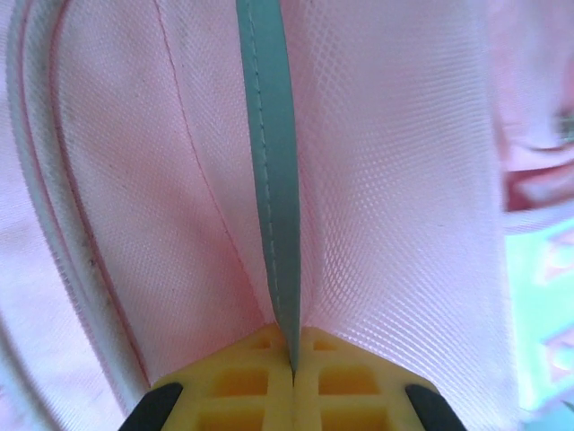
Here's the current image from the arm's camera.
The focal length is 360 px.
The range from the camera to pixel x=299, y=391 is 0.062 meters.
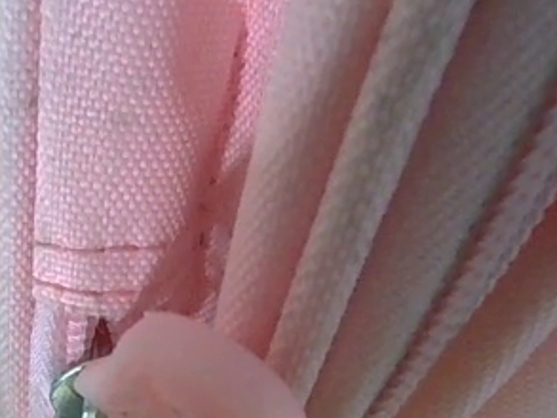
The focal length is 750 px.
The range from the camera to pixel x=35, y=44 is 0.076 meters.
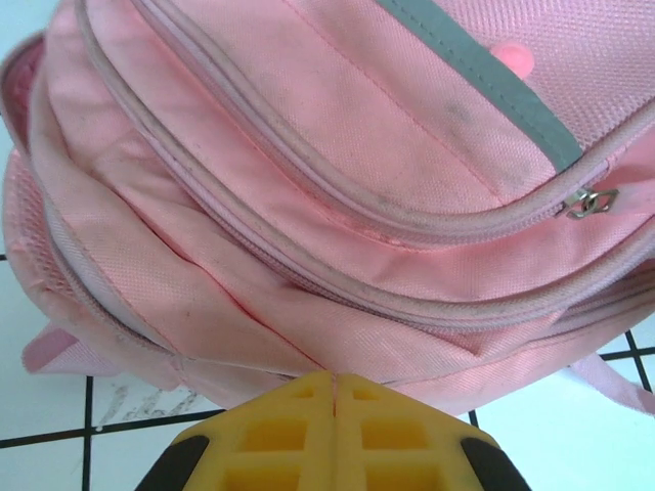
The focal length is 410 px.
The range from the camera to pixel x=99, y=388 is 0.210 meters.
